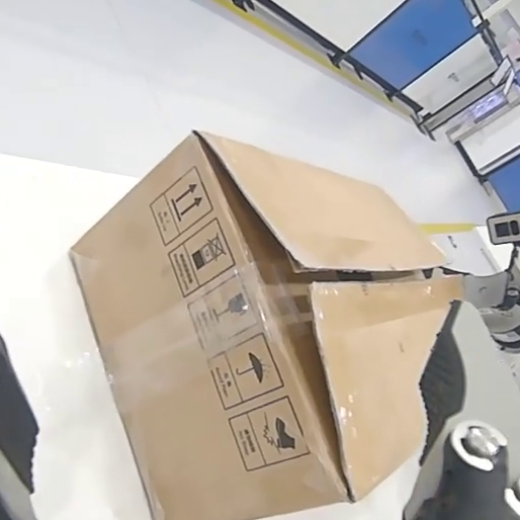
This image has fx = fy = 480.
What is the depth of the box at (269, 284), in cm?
29.3
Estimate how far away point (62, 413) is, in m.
0.34
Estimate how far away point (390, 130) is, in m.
4.29
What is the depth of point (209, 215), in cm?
31.0
